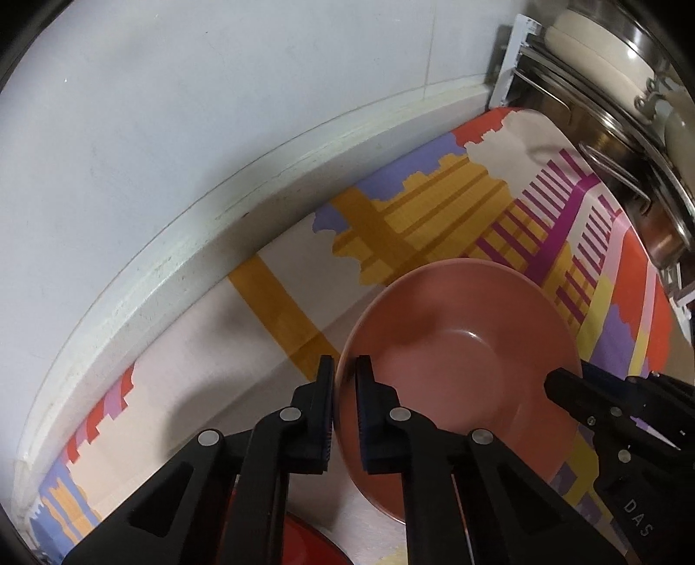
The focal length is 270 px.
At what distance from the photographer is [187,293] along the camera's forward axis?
15.4 centimetres

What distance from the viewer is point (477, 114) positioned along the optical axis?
0.243m

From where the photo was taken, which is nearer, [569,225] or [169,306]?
[169,306]

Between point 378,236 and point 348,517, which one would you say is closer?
point 348,517

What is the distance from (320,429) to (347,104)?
194 millimetres

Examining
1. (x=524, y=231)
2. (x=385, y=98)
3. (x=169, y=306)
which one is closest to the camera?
(x=169, y=306)

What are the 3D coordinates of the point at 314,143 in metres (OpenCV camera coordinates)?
(-0.020, -0.104, 0.161)

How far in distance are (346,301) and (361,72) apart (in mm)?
160

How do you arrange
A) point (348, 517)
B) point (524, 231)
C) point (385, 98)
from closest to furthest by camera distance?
point (348, 517) < point (385, 98) < point (524, 231)

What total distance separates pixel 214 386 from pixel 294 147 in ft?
0.533

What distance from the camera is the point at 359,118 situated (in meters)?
0.169

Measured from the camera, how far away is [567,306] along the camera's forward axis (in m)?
0.165

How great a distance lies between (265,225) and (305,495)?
0.174m

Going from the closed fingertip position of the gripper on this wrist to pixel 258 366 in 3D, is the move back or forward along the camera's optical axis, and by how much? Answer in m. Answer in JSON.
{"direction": "forward", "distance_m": 0.024}

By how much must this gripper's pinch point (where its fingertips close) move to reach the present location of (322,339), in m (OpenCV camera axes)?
(-0.013, -0.008, 0.031)

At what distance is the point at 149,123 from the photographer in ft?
0.255

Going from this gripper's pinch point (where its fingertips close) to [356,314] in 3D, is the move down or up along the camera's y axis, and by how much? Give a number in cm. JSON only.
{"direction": "up", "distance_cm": 2.3}

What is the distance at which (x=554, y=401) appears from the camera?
0.101 m

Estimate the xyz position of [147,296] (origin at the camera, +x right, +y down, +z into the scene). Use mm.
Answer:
(-123, 0, 134)

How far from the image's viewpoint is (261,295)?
0.166 metres

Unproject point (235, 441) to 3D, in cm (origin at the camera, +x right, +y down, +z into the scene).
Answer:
(-3.4, 4.6, 7.0)

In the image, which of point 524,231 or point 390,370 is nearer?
point 390,370

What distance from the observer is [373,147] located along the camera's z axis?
18.5 centimetres

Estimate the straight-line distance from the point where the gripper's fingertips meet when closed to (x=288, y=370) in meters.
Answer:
0.042

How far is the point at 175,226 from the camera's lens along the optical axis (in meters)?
0.133

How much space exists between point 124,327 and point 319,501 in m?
0.164

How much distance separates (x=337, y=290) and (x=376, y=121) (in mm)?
137
